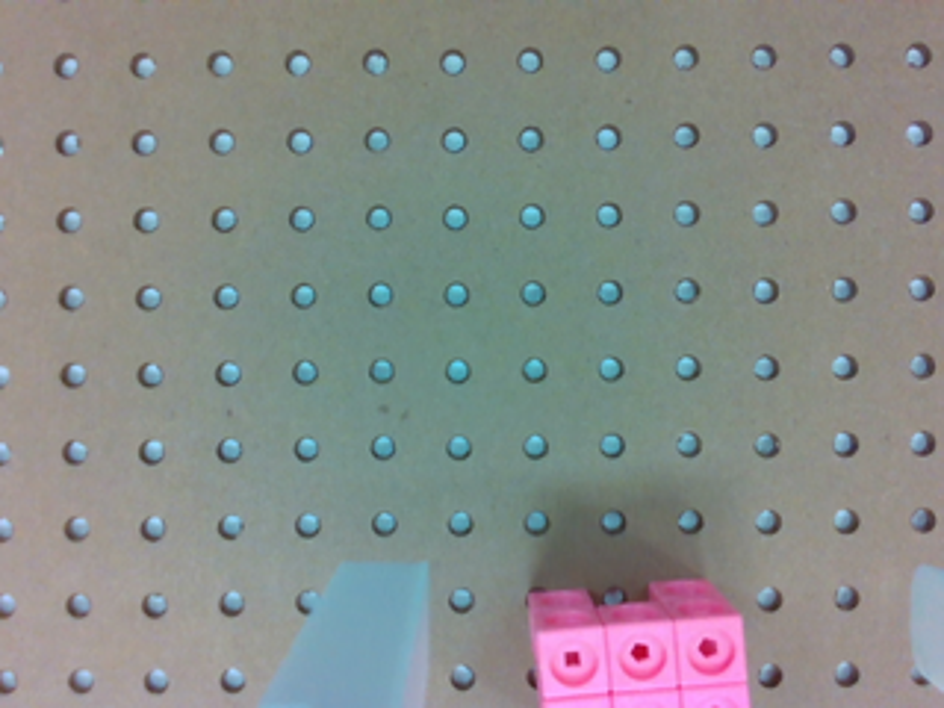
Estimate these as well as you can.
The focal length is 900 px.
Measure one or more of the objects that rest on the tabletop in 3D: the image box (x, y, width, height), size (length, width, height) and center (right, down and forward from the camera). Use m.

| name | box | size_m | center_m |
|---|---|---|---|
| pink plastic cube block | [649, 581, 97, 106] | [0.021, 0.020, 0.037] | [0.066, 0.082, 0.273] |

